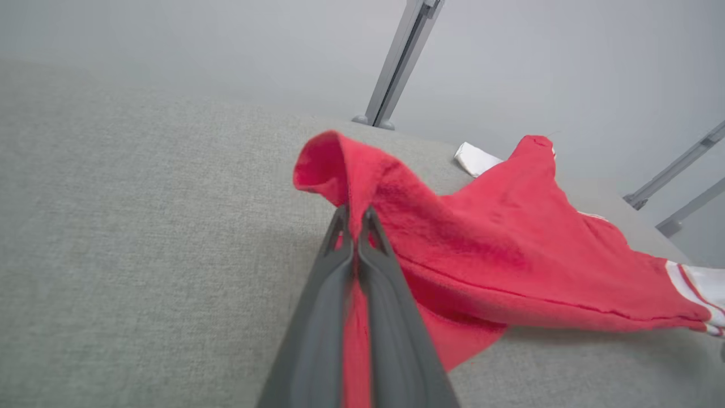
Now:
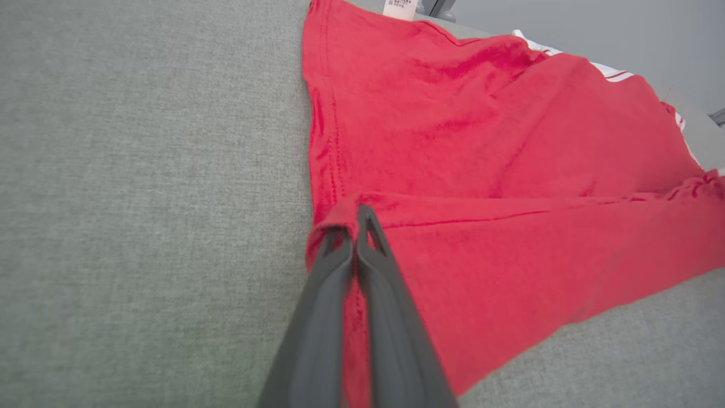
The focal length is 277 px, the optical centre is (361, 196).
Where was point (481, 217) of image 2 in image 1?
hidden
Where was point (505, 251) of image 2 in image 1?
hidden
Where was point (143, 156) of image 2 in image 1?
[77, 214]
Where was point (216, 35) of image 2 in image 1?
[166, 131]
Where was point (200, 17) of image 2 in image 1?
[156, 119]
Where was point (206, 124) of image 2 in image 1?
[137, 193]
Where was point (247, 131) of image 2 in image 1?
[171, 199]
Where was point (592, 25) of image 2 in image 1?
[505, 127]
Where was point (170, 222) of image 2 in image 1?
[84, 265]
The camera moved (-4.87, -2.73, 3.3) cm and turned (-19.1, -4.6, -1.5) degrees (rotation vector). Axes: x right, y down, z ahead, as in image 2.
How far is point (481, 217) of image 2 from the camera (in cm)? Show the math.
Match in image 1: hidden, so can't triangulate
Depth by eye ≈ 15.3 cm
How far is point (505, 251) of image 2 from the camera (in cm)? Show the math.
Match in image 1: hidden, so can't triangulate
Depth by eye ≈ 14.9 cm
